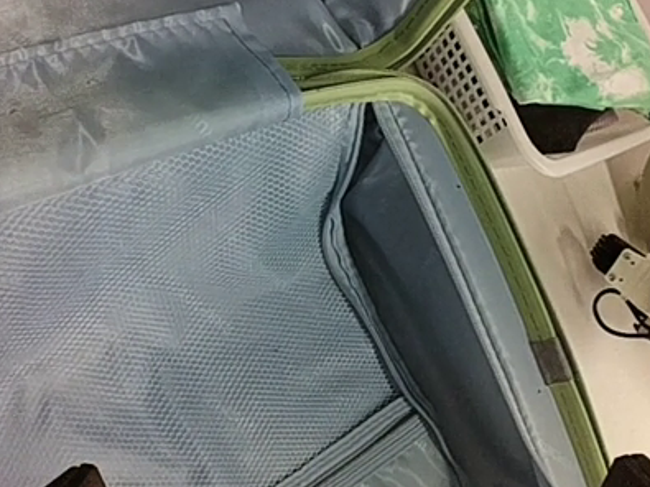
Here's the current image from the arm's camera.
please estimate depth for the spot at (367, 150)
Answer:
Its depth is about 347 mm.
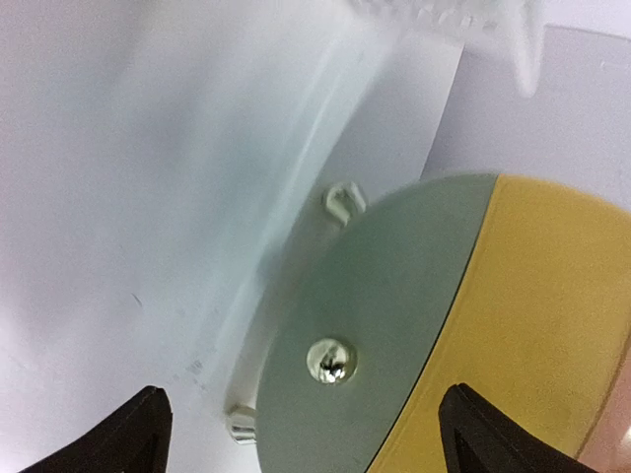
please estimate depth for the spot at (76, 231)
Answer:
Its depth is about 107 mm.
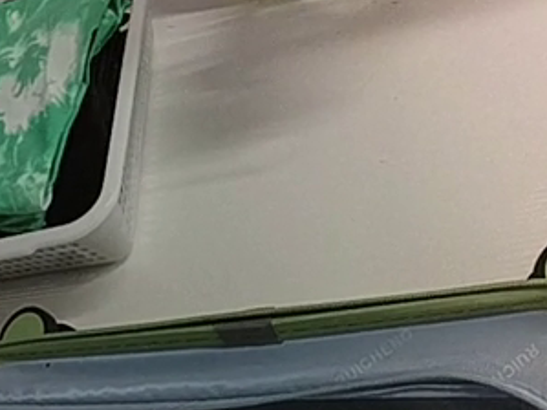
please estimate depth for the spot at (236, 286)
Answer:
Its depth is about 463 mm.
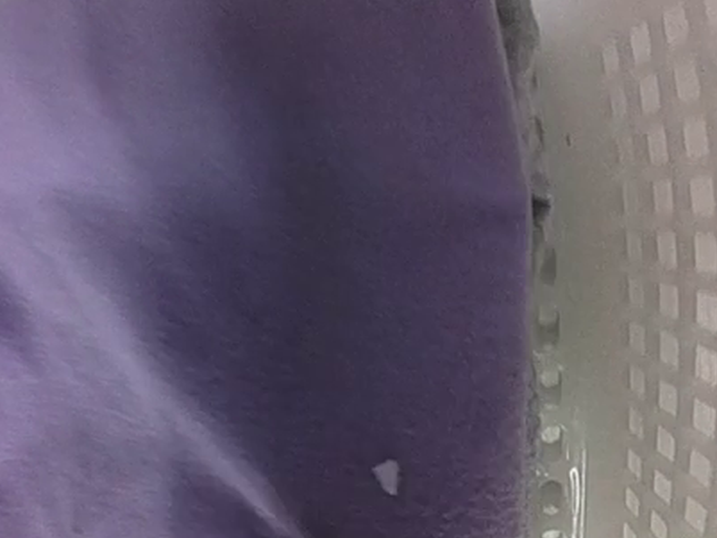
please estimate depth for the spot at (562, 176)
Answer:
Its depth is about 150 mm.
